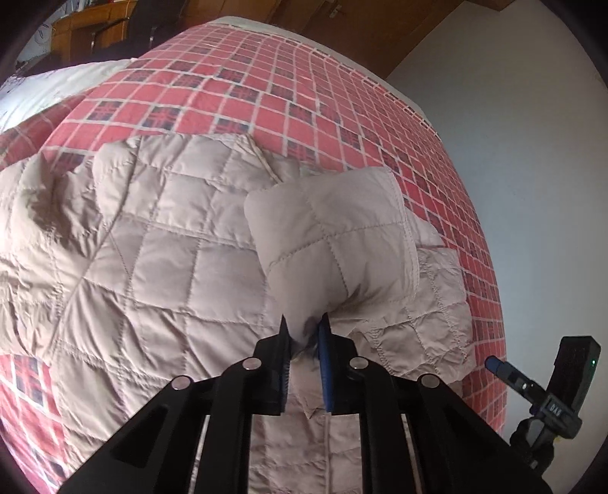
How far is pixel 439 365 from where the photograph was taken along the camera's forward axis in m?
0.23

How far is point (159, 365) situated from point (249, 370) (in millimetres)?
104

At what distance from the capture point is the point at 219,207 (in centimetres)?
19.5

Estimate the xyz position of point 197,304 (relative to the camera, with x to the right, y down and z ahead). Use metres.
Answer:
(-0.078, 0.035, 0.157)

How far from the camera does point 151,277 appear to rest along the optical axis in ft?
0.47

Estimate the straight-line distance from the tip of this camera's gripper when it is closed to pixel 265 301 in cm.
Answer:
6.2

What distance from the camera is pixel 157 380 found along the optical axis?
0.12m

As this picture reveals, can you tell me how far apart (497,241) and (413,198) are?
89.1 cm

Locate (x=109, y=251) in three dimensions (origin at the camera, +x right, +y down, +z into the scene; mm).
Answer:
(-147, -4, 131)

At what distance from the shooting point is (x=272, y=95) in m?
0.32

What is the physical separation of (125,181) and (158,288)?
0.11m

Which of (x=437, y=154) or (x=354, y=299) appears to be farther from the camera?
(x=437, y=154)

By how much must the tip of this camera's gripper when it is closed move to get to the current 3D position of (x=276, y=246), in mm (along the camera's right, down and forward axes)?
(-14, -41, -8)

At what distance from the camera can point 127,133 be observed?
0.594 ft

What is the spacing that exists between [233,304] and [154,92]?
320 millimetres

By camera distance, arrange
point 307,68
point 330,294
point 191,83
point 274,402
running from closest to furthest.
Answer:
point 274,402 → point 330,294 → point 191,83 → point 307,68

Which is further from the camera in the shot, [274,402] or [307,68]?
[307,68]

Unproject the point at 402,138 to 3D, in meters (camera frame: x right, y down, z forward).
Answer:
(0.253, -0.307, 0.504)

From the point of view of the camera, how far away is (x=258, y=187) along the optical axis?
0.22 metres

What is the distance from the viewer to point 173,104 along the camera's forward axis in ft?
0.74

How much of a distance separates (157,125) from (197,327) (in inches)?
9.28

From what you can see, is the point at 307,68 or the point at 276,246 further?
the point at 307,68

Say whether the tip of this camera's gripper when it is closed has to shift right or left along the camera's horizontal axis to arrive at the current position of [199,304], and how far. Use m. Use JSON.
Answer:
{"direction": "left", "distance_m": 0.077}

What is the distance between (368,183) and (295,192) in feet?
0.17

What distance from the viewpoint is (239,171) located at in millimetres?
216

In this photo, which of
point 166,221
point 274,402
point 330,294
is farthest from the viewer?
point 166,221

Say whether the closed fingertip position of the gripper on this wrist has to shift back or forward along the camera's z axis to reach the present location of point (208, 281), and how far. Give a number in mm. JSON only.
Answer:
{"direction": "forward", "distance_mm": 38}
